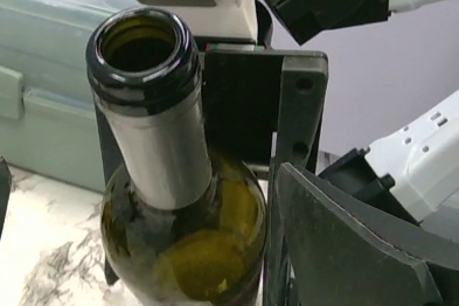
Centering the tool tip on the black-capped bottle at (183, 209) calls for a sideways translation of 14 millimetres to the right.
